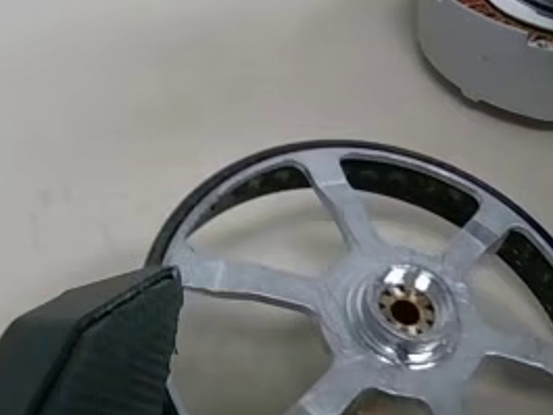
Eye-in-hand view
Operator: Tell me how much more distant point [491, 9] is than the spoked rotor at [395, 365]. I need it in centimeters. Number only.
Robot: 8.5
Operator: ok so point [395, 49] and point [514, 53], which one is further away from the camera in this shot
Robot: point [395, 49]
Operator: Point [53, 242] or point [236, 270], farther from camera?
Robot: point [53, 242]
